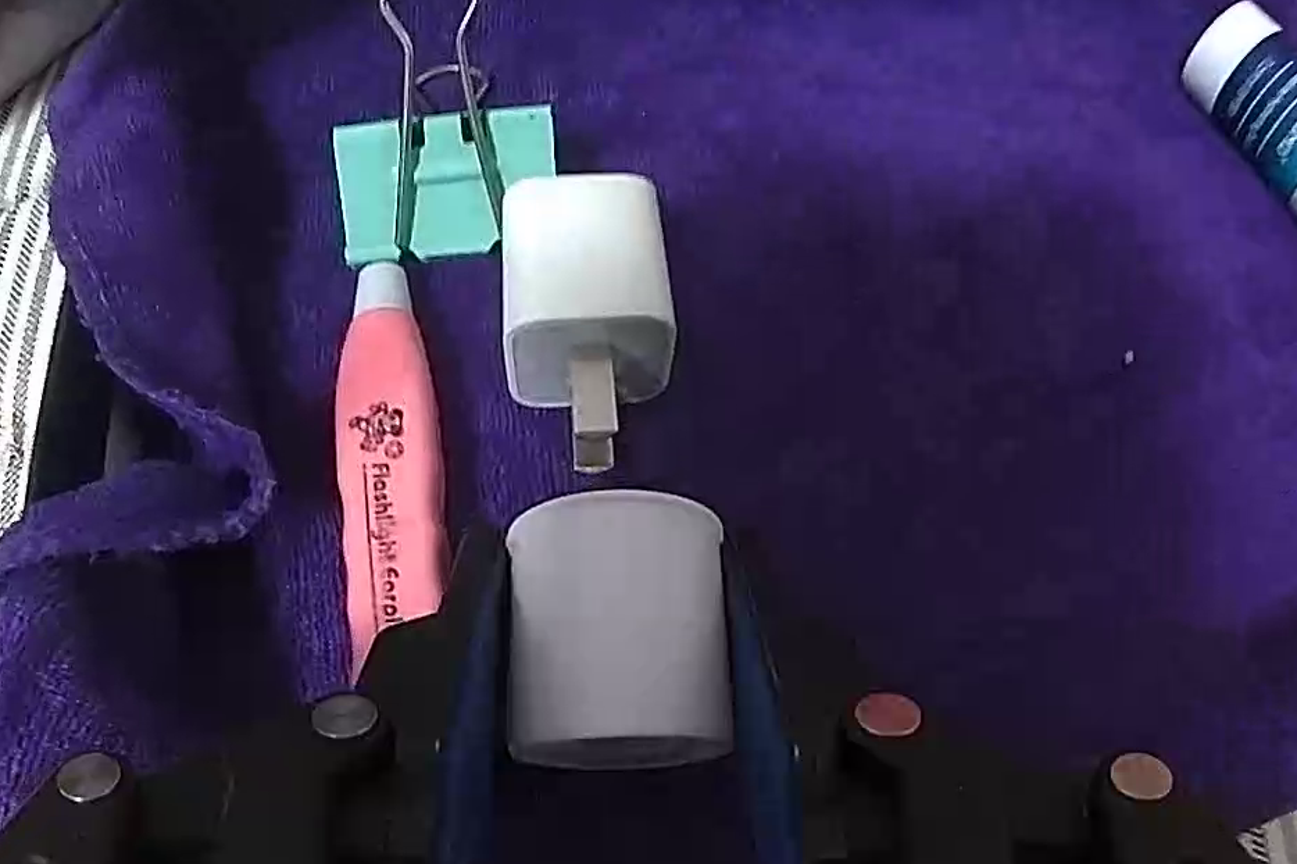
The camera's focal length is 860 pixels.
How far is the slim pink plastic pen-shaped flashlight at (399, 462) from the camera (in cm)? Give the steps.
Real size ≈ 1.7 cm
Edge pixels: (336, 467), (443, 460)
Size in the image = √((443 − 336)² + (467 − 460)²) = 107 px
Depth = focal length × real size ÷ size in the image = 860 × 1.7 ÷ 107 = 13.7 cm
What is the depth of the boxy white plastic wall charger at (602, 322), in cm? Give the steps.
Real size ≈ 2.5 cm
Edge pixels: (503, 324), (673, 322)
Size in the image = √((673 − 503)² + (324 − 322)²) = 170 px
Depth = focal length × real size ÷ size in the image = 860 × 2.5 ÷ 170 = 12.6 cm
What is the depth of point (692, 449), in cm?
14.1
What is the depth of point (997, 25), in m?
0.202
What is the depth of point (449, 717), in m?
0.079
